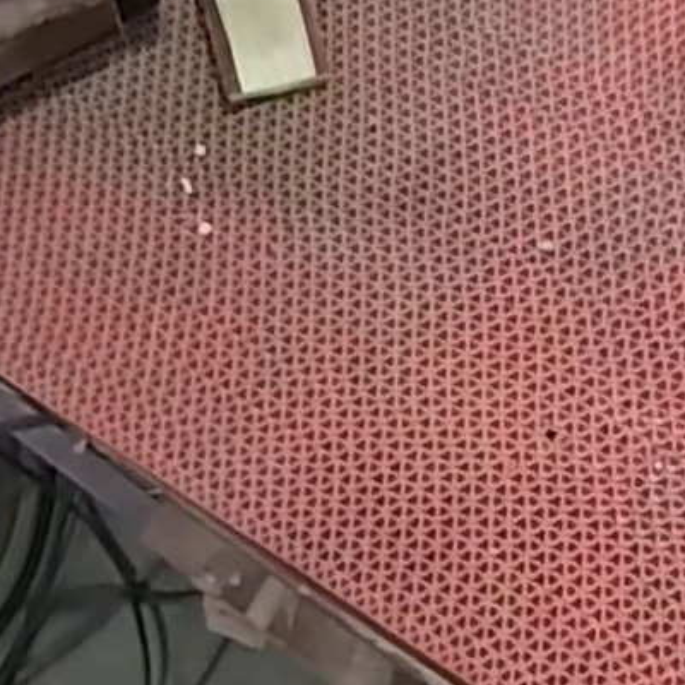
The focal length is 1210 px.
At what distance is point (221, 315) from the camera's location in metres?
0.406

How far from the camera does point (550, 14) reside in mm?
441

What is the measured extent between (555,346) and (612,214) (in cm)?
5.3

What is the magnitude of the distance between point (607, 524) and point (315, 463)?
0.091 metres

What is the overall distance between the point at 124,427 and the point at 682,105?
0.223 m

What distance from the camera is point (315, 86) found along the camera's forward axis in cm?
43.5

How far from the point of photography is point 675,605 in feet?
1.193

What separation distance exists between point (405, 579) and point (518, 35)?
0.202m

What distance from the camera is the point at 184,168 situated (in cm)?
42.9

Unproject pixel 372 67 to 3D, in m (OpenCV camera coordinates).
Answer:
(0.011, -0.101, 0.437)

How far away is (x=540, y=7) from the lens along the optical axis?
0.443 meters

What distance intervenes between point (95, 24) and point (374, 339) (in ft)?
0.499

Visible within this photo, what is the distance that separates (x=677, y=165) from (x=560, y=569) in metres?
0.147

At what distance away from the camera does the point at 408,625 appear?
0.367 metres

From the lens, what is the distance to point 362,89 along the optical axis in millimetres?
434

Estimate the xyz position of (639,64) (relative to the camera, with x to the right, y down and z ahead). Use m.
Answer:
(0.108, -0.101, 0.429)

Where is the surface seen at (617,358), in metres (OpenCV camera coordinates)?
(0.089, 0.005, 0.391)

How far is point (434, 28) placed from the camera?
443mm
